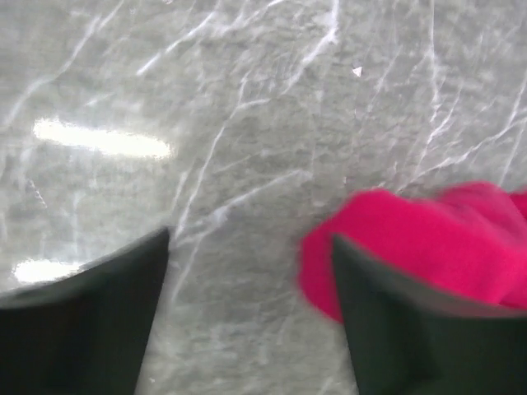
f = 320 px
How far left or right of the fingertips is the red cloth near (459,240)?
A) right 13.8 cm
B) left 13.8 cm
A
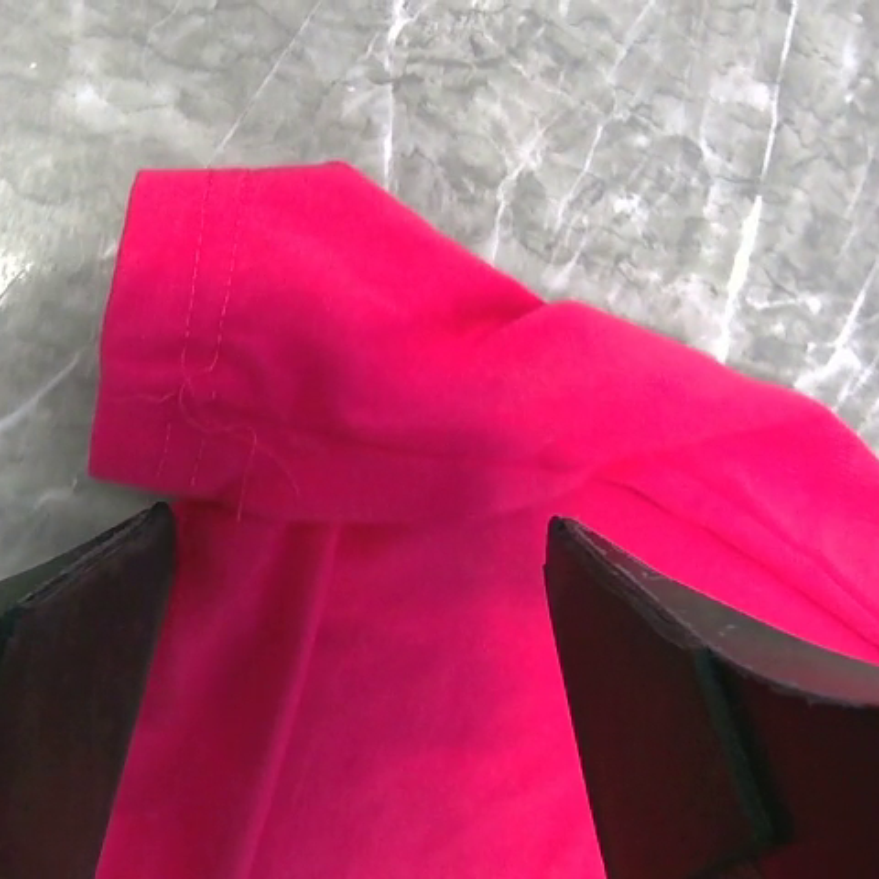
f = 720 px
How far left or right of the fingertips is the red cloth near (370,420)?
Right 0.2 cm
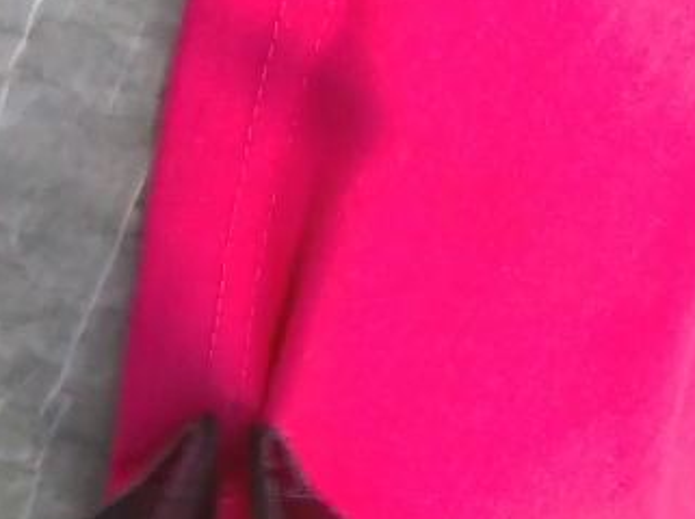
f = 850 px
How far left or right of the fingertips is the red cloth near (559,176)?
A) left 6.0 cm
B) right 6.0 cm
B
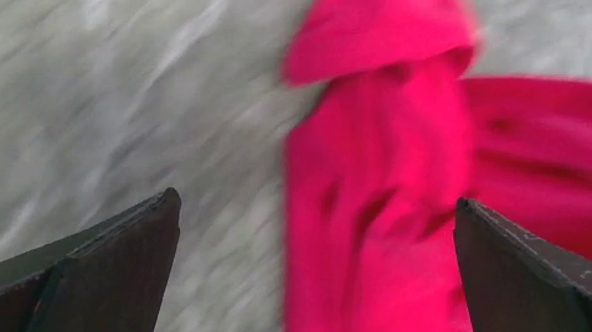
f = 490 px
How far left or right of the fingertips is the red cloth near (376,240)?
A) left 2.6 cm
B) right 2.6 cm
B
